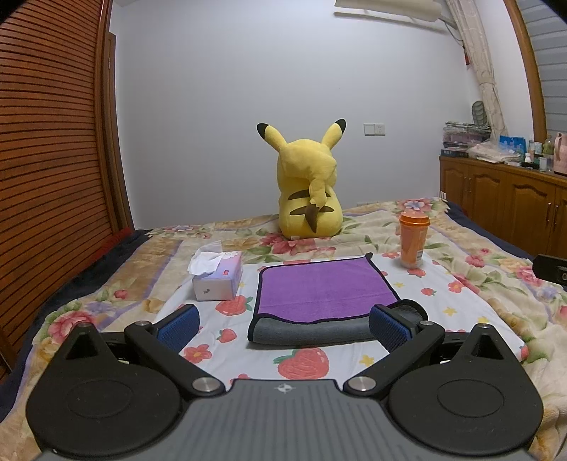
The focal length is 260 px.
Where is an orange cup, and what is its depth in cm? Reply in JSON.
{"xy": [414, 223], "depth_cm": 58.7}
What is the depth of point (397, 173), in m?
1.898
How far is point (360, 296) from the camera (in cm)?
53.0
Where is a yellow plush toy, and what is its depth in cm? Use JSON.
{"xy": [310, 207], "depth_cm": 87.5}
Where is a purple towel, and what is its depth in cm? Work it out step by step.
Pixel: (341, 288)
Edges: (256, 299), (387, 282)
Apparent size = √((387 - 256)² + (299 - 282)²) = 132 px
Physical size ≈ 29.7 cm
Distance from the camera = focal length × physical size / apparent size = 260 × 29.7 / 132 = 58.5 cm
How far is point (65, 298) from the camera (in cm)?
48.4
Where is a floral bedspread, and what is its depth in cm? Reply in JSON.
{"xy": [134, 301], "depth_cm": 57.6}
